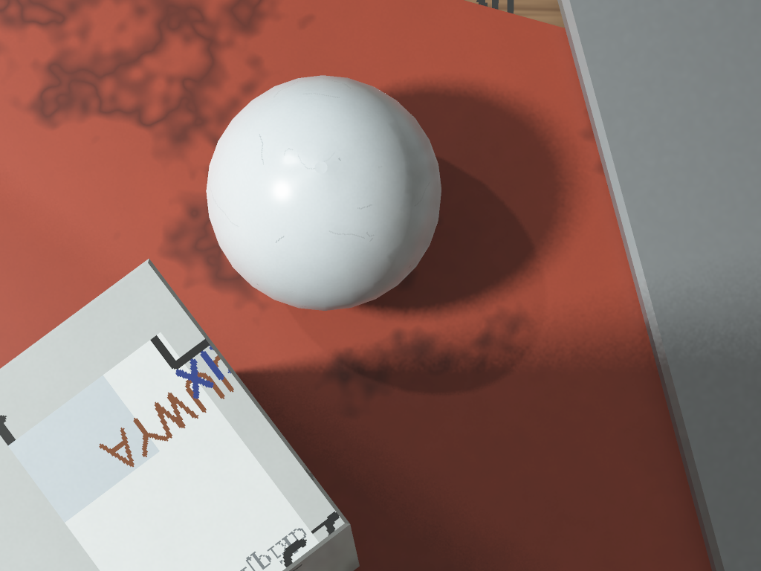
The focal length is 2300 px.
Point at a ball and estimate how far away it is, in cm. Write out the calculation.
Pixel: (324, 192)
Edge pixels: (241, 110), (406, 275)
Size in the image = sqrt((406 - 241)^2 + (275 - 110)^2) = 233 px
Physical size ≈ 6.5 cm
Depth = focal length * physical size / size in the image = 2300 * 6.5 / 233 = 64.2 cm
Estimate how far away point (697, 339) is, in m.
0.669
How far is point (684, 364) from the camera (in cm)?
66.7
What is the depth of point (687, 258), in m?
0.673
